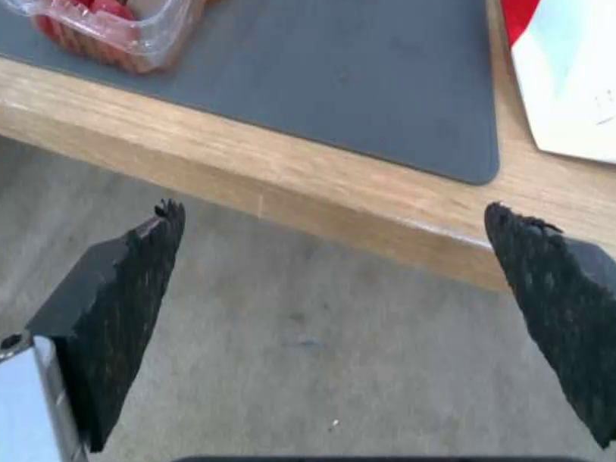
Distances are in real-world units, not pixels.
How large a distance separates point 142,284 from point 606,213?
197mm

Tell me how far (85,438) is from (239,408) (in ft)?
2.761

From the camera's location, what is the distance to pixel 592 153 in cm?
17.8

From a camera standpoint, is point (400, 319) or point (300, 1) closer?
point (300, 1)

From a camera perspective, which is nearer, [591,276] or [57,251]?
[591,276]

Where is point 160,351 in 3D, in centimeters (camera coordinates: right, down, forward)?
(-35.9, 22.0, 90.1)

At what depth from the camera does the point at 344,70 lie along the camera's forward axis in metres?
0.213

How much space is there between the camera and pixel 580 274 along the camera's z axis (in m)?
0.085

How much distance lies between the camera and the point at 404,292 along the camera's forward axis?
1051 millimetres

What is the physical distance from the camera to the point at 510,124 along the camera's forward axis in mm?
197

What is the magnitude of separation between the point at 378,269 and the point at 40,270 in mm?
921

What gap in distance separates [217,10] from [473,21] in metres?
0.172

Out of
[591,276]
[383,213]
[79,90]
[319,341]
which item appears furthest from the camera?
[319,341]

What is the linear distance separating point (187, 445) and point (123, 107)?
765mm

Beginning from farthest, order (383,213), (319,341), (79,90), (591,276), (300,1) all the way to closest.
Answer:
1. (319,341)
2. (300,1)
3. (79,90)
4. (383,213)
5. (591,276)

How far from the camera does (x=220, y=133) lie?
18.4cm

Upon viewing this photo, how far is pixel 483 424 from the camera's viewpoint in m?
0.903

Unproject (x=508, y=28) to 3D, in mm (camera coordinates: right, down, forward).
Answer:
(110, -84, 199)

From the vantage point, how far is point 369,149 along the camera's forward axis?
18.3 cm

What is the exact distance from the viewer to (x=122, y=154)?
0.612 ft

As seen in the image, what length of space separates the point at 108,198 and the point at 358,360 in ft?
2.664

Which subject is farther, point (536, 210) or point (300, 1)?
point (300, 1)

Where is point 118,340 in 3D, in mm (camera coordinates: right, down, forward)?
(-42, 18, 82)
